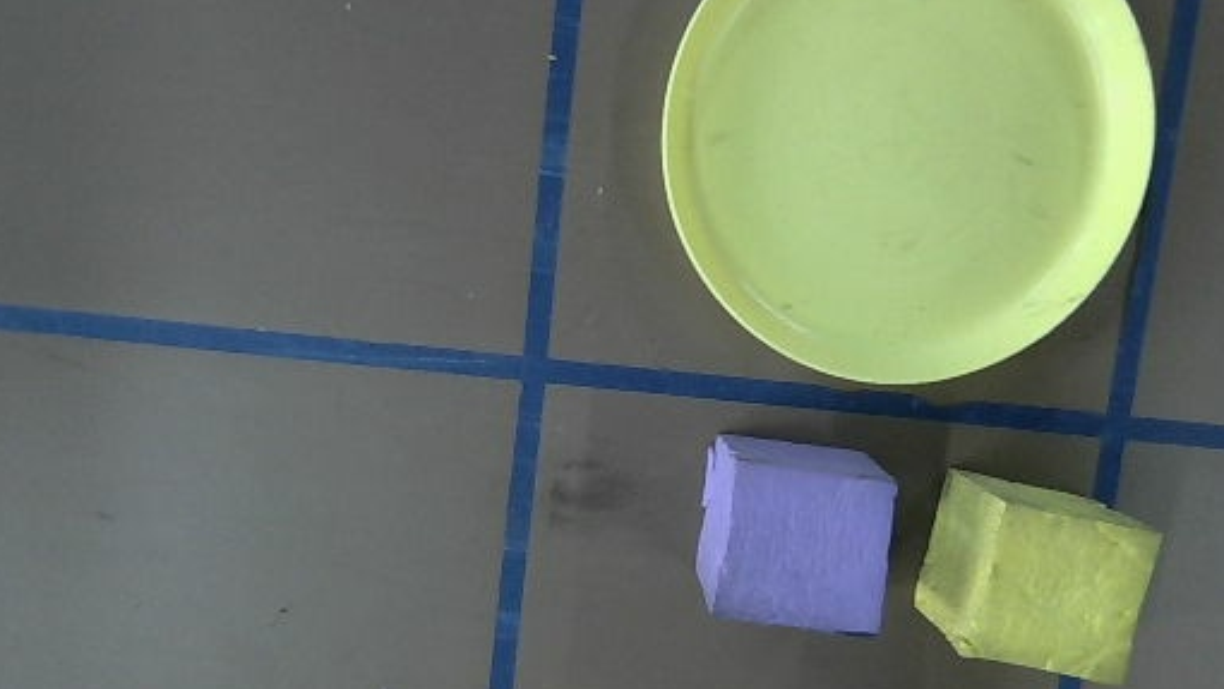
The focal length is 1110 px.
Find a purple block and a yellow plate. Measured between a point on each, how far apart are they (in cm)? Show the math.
Purple block: at (800, 512), depth ≈ 39.3 cm
Yellow plate: at (913, 97), depth ≈ 42.5 cm
Offset across the image ≈ 16.4 cm
Depth offset = 42.5 - 39.3 = 3.2 cm
Total distance = sqrt(offset across the image^2 + depth offset^2) = sqrt(16.4^2 + 3.2^2) = 16.7 cm
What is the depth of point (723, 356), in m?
0.442
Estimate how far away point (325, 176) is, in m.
0.428
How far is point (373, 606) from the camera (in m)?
0.456
